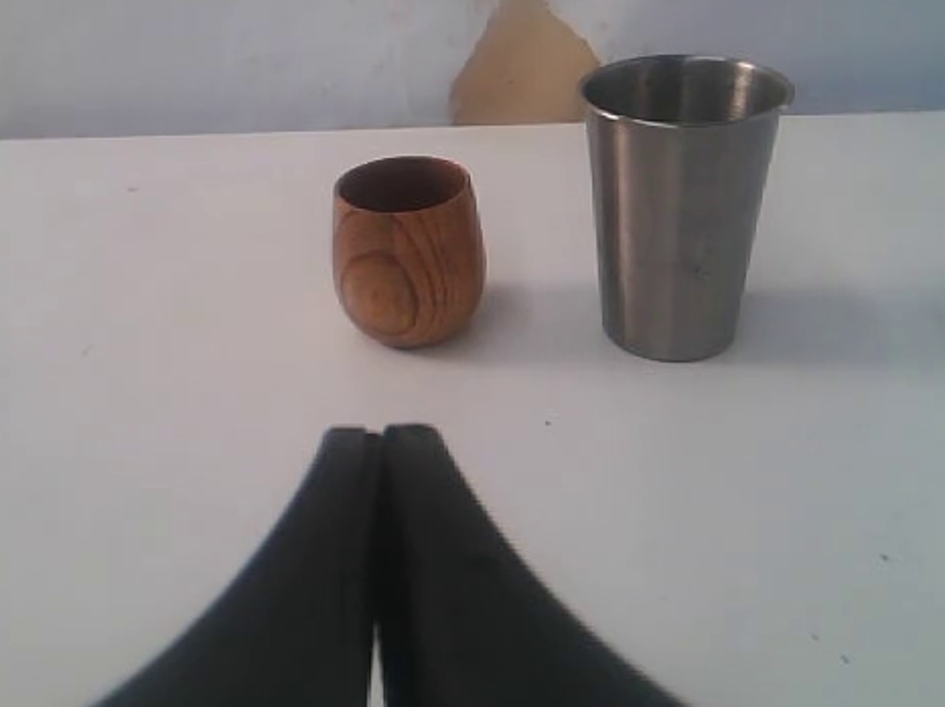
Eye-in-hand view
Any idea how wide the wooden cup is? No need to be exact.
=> About 7cm
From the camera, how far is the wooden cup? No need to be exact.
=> About 44cm
